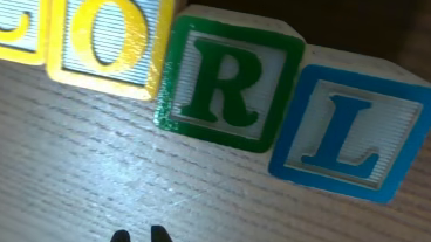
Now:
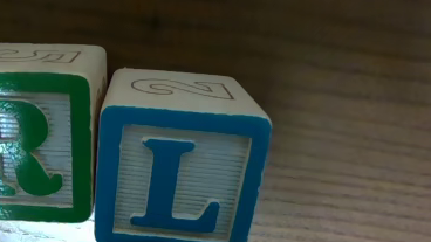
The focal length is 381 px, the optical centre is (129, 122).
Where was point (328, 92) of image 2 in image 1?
out of view
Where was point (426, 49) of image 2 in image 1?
out of view
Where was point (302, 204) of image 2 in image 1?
out of view
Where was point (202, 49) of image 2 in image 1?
[377, 20]
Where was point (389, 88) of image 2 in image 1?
out of view
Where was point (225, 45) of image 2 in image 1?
[400, 19]
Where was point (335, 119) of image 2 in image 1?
out of view
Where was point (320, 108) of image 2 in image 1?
out of view
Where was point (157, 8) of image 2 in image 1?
out of view
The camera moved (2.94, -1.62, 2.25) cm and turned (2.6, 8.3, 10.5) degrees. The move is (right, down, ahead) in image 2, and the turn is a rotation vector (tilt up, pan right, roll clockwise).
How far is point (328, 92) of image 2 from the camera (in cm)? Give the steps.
In image 1: out of view, so can't triangulate
Depth by eye ~ 9.4 cm
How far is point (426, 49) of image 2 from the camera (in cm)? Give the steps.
In image 1: out of view, so can't triangulate
Depth by eye ~ 8.9 cm
